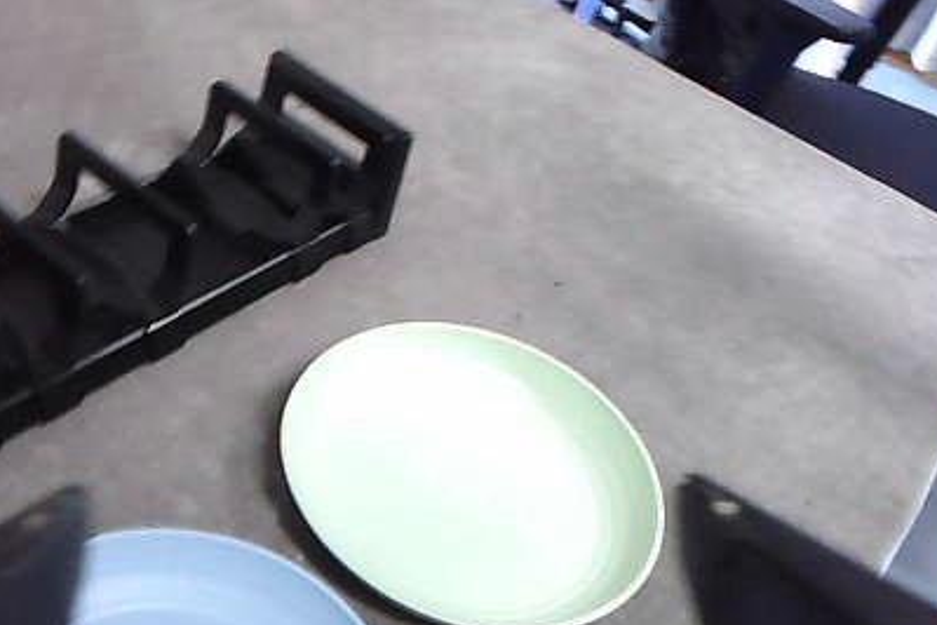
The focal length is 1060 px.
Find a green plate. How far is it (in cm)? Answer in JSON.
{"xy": [463, 468], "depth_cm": 56.5}
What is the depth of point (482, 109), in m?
0.866
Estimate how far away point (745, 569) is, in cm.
11.3
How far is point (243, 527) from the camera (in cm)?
50.8
